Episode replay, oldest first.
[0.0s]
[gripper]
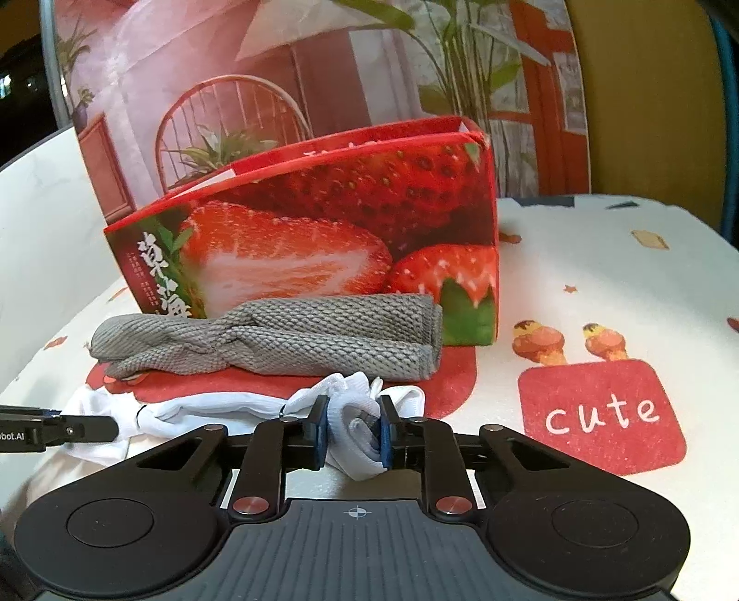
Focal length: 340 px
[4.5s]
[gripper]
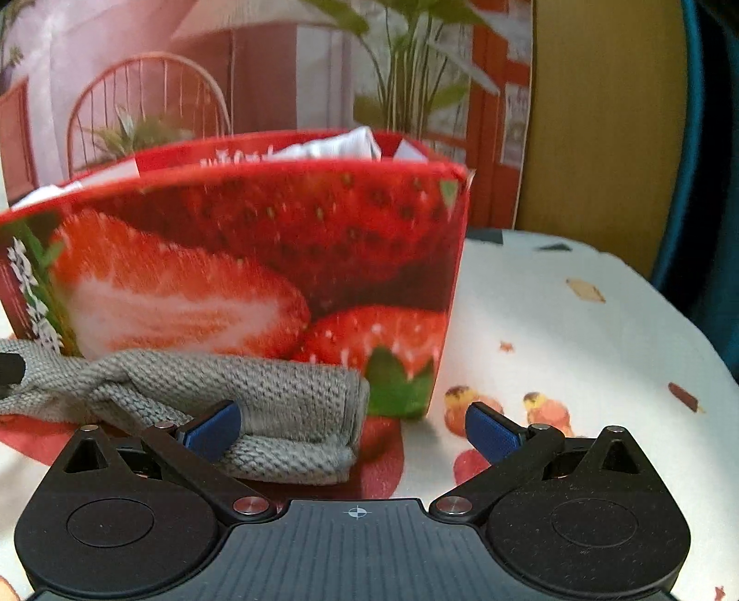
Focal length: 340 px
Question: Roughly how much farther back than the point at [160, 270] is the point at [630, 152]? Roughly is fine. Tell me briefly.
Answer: By about 279 mm.

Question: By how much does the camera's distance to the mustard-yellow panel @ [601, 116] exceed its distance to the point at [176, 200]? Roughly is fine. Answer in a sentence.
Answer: It's 285 mm deeper.

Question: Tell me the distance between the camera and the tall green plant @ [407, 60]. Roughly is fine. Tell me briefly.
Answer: 432 mm.

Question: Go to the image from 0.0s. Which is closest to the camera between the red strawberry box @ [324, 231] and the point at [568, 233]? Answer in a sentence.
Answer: I'd say the red strawberry box @ [324, 231].

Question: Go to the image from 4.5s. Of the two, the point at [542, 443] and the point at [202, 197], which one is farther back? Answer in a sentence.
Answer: I think the point at [202, 197].

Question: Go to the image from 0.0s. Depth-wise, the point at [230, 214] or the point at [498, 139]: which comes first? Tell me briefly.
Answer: The point at [230, 214], I think.

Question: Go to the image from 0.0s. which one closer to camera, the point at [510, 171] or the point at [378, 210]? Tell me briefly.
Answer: Looks like the point at [378, 210].

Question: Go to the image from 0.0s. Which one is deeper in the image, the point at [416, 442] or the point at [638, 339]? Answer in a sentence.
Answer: The point at [638, 339] is the farther one.

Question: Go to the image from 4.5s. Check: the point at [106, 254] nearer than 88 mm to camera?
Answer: No.

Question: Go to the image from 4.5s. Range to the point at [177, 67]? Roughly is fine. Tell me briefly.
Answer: Approximately 420 mm.

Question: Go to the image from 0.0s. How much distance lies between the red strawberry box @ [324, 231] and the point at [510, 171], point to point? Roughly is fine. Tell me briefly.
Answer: Roughly 505 mm in a straight line.

